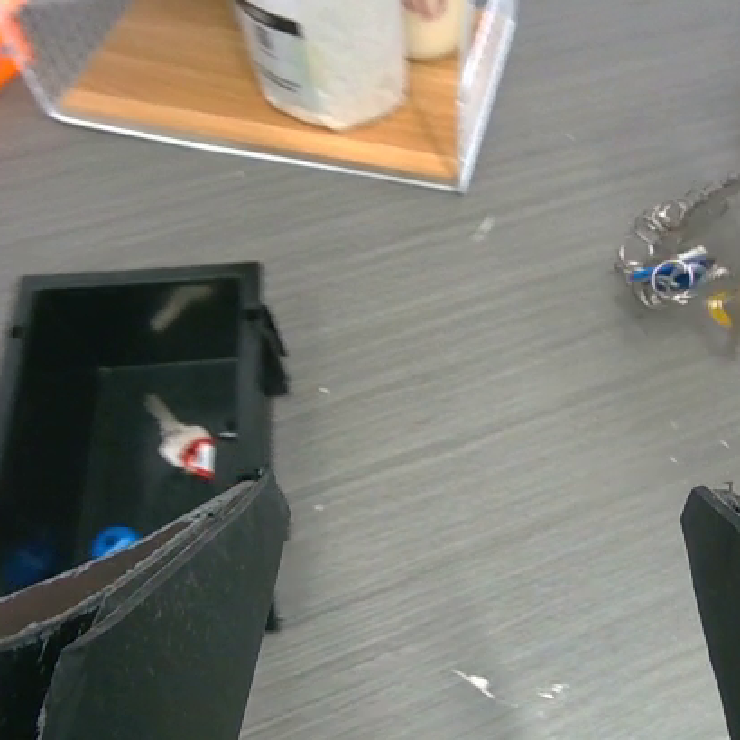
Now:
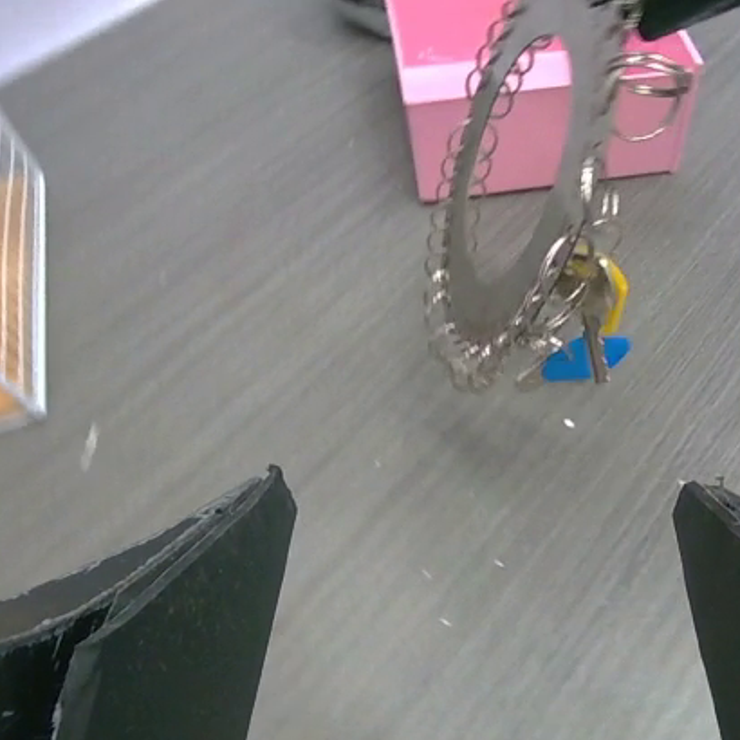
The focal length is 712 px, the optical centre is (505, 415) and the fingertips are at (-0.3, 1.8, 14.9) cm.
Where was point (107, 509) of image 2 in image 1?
[481, 275]
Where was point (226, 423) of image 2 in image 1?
[577, 259]
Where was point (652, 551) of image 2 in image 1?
out of view
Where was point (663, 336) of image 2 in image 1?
out of view
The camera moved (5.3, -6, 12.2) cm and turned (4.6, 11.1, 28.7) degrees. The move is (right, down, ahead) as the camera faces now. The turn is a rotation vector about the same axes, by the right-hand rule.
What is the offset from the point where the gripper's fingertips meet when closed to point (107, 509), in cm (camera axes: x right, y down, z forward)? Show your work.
Match in image 1: (481, 275)
Lens distortion: small
Without the rotation = (481, 275) rotated by (-4.6, -11.1, -28.7) degrees = (295, 391)
Disparity in x = 295 - 107 = 188 px
Pixels from centre = 295 - 505 = -210 px
Depth = (focal length * move right - pixels from centre * move ahead) / disparity = (712 * 5.3 - (-210) * 12.2) / 188 = (3773.6 - (-2562)) / 188 = 6335.6 / 188 = 33.7 cm
Right of the camera ≈ -19.1 cm
Down from the camera ≈ 4.5 cm
Offset = (right, down, depth) - fingertips = (-19.1, 4.5, 33.7) - (-0.3, 1.8, 14.9) = (-18.8, 2.7, 18.8) cm
Would the fingertips close on that exact spot? no
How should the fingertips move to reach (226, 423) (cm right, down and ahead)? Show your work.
Match in image 1: (577, 259)
Lens distortion: small
Without the rotation = (577, 259) rotated by (-4.6, -11.1, -28.7) degrees = (375, 333)
Disparity in x = 375 - 226 = 149 px
Pixels from centre = 375 - 505 = -130 px
Depth = (focal length * move right - pixels from centre * move ahead) / disparity = (712 * 5.3 - (-130) * 12.2) / 149 = (3773.6 - (-1586)) / 149 = 5359.6 / 149 = 36.0 cm
Right of the camera = (x - centre x) * depth / focal length = (226 - 505) * 36.0 / 712 = -14.1 cm
Down from the camera = (y - centre y) * depth / focal length = (423 - 415) * 36.0 / 712 = 0.4 cm
Offset = (right, down, depth) - fingertips = (-14.1, 0.4, 36.0) - (-0.3, 1.8, 14.9) = (-13.8, -1.4, 21.1) cm
Would the fingertips close on that exact spot? no
